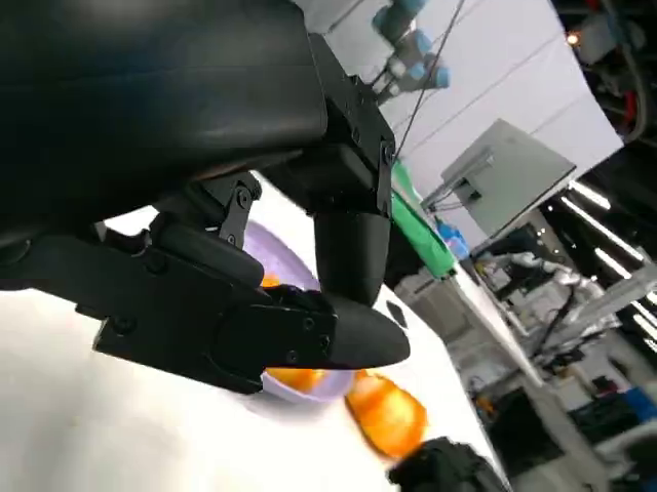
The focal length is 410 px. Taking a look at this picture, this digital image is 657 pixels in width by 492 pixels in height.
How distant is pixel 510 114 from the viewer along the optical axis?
2.212m

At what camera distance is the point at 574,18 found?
445.1 cm

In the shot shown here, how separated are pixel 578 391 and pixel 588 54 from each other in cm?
408.6

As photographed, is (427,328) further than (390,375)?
Yes

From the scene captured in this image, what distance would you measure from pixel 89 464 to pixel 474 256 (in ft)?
8.711

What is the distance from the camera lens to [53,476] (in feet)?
0.544

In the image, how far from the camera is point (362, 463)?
1.133 ft

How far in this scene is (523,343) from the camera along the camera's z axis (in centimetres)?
249.3

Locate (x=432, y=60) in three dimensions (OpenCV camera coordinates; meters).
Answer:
(0.338, -0.643, 1.378)

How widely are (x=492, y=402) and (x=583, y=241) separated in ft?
11.942

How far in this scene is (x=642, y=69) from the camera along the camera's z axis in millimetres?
4105

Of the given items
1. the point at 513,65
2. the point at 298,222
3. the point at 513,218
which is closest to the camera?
the point at 298,222

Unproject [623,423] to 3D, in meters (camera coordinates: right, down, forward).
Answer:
(3.413, 2.093, 4.709)

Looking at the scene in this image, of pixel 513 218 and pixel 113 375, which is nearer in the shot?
pixel 113 375

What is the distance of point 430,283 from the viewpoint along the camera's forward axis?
1.101m

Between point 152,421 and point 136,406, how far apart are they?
0.012 metres

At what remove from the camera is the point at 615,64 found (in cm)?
450.3

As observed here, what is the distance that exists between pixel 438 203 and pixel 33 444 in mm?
1598

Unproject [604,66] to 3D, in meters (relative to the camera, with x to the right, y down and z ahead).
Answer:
(3.056, -2.065, 4.521)

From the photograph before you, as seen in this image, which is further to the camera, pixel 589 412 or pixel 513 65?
pixel 589 412

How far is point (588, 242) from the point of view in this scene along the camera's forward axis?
5.243 m

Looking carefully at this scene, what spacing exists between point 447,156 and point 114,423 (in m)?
2.322

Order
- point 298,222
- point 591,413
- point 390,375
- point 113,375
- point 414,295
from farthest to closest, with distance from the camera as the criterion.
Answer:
point 591,413 > point 414,295 > point 298,222 > point 390,375 > point 113,375
